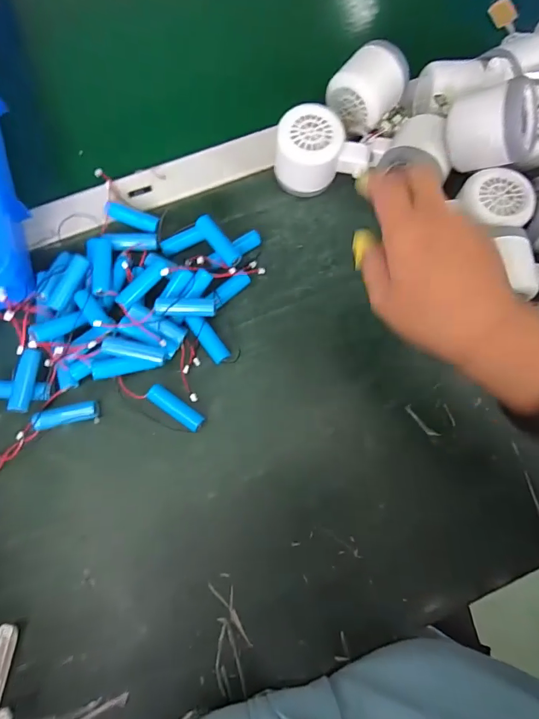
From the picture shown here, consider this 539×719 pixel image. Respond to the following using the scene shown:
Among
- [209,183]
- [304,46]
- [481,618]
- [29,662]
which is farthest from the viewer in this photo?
[481,618]

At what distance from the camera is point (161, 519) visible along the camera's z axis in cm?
31.9

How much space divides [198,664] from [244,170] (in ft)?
1.369

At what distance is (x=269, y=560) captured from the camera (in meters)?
0.307

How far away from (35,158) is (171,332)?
0.332m

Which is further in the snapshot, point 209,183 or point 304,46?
point 304,46

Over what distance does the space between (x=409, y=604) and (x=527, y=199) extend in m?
0.327

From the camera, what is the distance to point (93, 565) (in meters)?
0.307

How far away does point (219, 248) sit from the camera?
13.91 inches

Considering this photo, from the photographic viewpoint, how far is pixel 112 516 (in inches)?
12.48

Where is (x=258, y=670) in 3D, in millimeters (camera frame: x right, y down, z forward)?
(-8, 221, 288)

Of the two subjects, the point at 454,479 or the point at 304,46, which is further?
the point at 304,46

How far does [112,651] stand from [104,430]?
161 mm

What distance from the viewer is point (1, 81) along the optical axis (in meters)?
0.462

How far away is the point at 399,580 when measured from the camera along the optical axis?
29.9cm

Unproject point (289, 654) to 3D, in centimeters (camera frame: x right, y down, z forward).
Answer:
(1.4, 21.3, 29.2)

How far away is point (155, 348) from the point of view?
332 mm

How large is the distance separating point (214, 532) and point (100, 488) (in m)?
0.097

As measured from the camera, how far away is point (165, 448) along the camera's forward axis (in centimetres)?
33.2

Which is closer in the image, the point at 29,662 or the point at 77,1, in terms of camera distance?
the point at 29,662

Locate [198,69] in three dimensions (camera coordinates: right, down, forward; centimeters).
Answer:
(-10.0, -40.5, 56.5)

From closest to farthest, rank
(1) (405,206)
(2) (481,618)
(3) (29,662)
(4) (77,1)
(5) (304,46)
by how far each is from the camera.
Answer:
(1) (405,206) → (3) (29,662) → (4) (77,1) → (5) (304,46) → (2) (481,618)

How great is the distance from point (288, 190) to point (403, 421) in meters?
0.236
